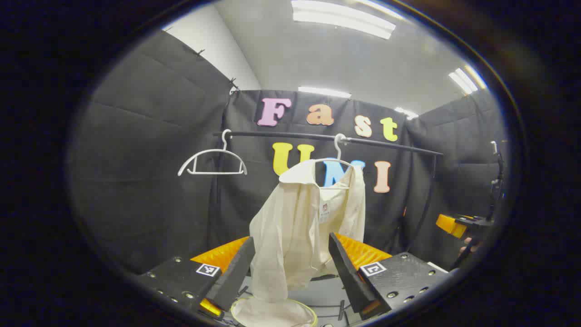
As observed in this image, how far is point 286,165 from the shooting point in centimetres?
121.0

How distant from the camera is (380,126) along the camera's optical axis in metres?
1.202

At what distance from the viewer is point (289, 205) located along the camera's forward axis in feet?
1.210

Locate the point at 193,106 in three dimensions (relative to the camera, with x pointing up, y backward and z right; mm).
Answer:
(536, -870, -768)

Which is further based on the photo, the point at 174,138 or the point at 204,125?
the point at 204,125

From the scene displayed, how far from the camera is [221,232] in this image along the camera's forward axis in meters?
1.106

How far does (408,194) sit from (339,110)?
1.144 metres

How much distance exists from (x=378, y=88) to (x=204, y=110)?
2.833 m

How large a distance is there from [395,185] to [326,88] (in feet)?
7.998

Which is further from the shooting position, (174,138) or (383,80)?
(383,80)

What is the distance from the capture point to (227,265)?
8.2 centimetres

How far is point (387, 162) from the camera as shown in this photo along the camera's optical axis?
1096 millimetres

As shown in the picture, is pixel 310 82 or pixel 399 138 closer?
pixel 399 138

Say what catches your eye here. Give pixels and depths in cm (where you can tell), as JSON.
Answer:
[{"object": "dark rail", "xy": [385, 144]}, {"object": "white hanger", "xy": [338, 159]}, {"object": "laundry hamper", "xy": [272, 313]}, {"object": "cream shirt", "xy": [304, 227], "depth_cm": 36.5}]

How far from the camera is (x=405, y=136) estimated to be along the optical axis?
3.666ft

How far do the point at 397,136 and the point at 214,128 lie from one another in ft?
5.866

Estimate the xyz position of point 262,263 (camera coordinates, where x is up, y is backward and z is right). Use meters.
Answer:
(-0.319, -0.322, -0.080)

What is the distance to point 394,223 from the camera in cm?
99.5
